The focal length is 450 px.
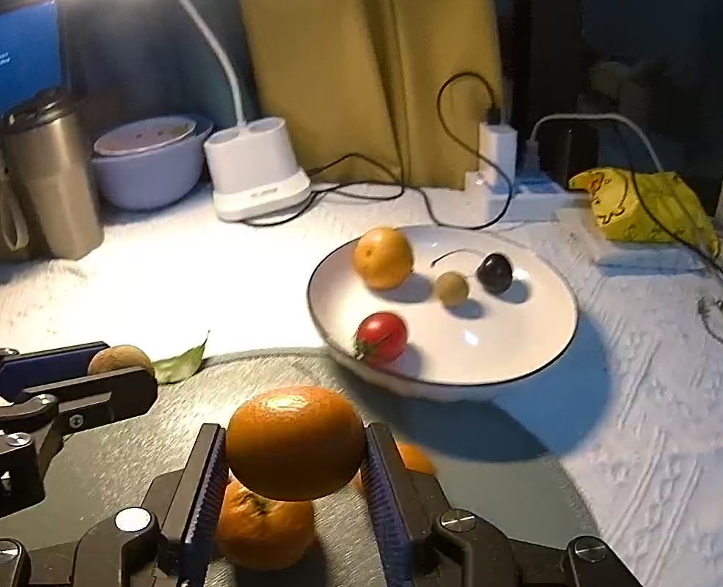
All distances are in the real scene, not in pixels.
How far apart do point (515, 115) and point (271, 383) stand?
413mm

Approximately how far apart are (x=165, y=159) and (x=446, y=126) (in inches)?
11.58

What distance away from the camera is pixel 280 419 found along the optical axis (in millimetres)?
106

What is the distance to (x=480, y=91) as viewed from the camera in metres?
0.413

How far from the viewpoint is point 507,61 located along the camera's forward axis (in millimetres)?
458

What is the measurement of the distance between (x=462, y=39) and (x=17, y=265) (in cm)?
51.1

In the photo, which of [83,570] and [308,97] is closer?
[83,570]

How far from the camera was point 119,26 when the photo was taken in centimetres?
44.3

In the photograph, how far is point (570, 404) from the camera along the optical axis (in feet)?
0.807

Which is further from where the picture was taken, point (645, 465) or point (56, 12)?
point (56, 12)

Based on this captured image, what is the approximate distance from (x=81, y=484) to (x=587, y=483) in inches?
10.80

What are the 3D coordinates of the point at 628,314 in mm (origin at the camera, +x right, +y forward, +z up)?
(210, 309, -13)

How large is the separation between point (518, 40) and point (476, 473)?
1.497ft

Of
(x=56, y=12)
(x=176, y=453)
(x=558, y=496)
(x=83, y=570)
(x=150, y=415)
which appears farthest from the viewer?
(x=56, y=12)

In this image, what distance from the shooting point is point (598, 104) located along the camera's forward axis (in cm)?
47.5

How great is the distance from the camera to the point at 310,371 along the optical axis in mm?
272

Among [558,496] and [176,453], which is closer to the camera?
[558,496]

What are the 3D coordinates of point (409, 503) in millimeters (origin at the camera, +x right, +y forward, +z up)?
(11, 85, -42)

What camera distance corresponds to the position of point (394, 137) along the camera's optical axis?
476 mm

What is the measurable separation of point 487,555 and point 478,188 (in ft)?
1.347

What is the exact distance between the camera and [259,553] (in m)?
0.153

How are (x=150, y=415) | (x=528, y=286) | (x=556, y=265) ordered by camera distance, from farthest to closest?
(x=556, y=265) → (x=528, y=286) → (x=150, y=415)

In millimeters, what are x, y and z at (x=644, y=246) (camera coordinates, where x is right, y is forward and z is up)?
(257, 349, 44)
